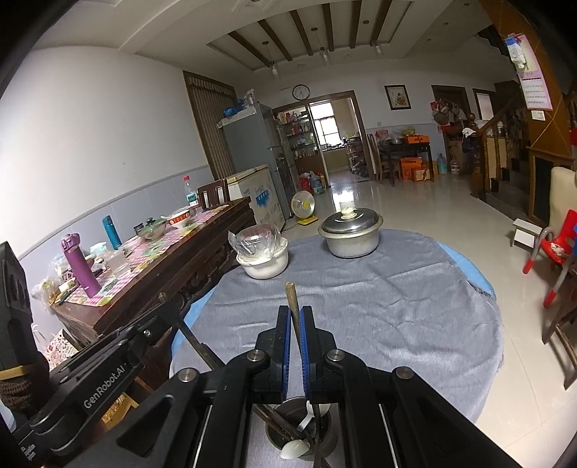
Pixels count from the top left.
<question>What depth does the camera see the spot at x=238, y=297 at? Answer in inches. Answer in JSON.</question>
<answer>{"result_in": 26.6}</answer>
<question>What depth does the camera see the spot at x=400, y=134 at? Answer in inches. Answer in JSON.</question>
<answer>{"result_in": 143.9}</answer>
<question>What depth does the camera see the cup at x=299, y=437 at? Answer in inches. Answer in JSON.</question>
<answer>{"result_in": 8.3}</answer>
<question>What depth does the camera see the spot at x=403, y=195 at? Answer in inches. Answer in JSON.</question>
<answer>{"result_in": 118.1}</answer>
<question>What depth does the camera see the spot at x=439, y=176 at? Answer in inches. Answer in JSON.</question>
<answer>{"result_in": 141.8}</answer>
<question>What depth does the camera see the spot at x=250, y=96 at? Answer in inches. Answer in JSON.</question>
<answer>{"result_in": 99.5}</answer>
